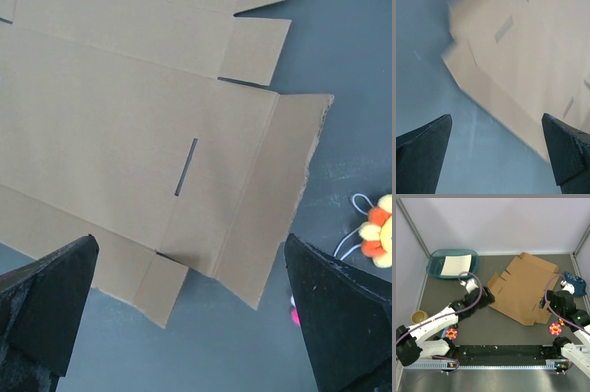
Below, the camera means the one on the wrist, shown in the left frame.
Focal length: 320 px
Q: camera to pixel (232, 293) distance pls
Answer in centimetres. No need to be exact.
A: Maybe 31 centimetres.
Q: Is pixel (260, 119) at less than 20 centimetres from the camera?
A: no
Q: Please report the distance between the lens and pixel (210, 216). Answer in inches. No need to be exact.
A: I'd say 12 inches.
